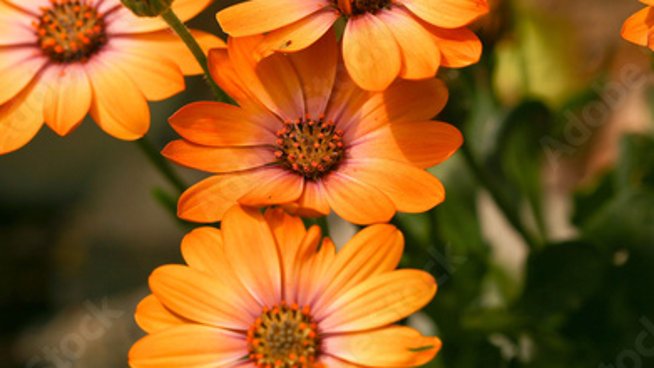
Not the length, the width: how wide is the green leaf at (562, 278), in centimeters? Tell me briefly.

Something like 2.0 centimeters.

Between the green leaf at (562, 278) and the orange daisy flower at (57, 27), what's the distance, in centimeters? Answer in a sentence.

It's about 11.7 centimeters.

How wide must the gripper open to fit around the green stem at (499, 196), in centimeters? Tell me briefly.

Best guess: 0.3 centimeters.

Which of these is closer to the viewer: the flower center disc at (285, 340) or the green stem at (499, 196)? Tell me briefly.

the flower center disc

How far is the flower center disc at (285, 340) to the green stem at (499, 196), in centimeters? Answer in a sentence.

I'd say 7.4 centimeters.

